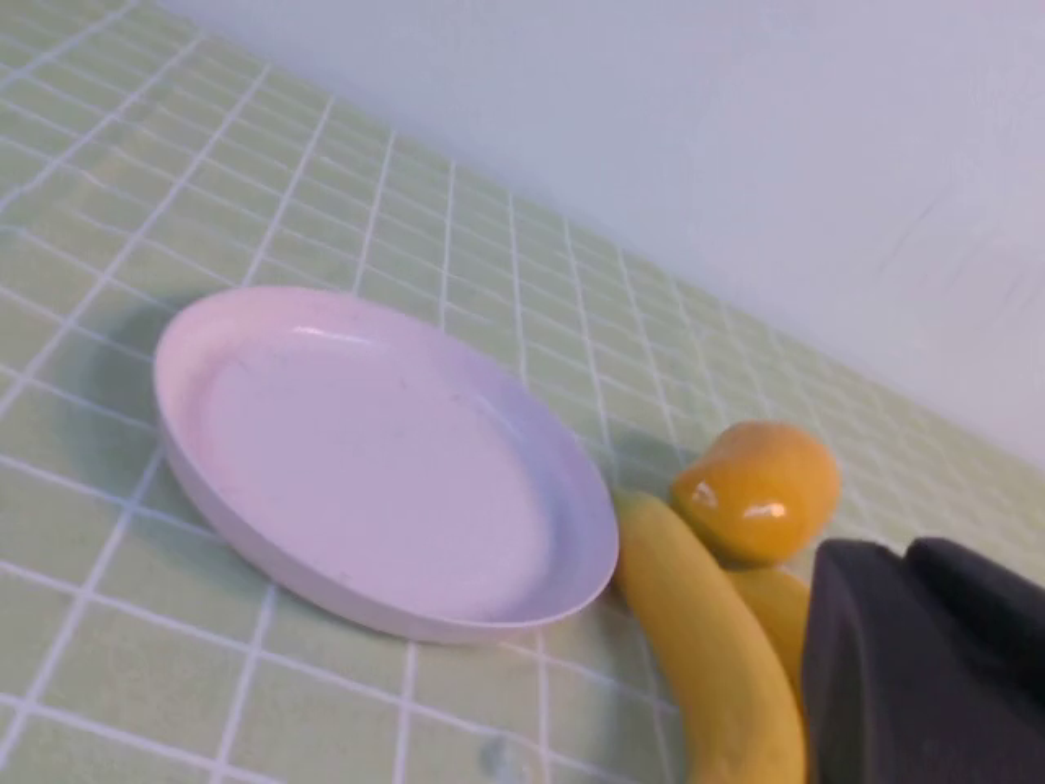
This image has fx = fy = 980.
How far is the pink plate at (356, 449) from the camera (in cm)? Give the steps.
Physical size ≈ 17.7 cm
Edge pixels: (158, 351), (602, 587)
Apparent size = √((602 − 158)² + (587 − 351)²) = 503 px
Depth = focal length × physical size ÷ apparent size = 980 × 17.7 ÷ 503 = 34.5 cm
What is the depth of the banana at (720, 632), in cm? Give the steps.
Physical size ≈ 3.7 cm
Edge pixels: (659, 656), (755, 620)
Apparent size = √((755 − 659)² + (656 − 620)²) = 103 px
Depth = focal length × physical size ÷ apparent size = 980 × 3.7 ÷ 103 = 35.2 cm
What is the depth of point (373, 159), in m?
0.659
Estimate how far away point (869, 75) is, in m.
0.706
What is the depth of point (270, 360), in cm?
40.0
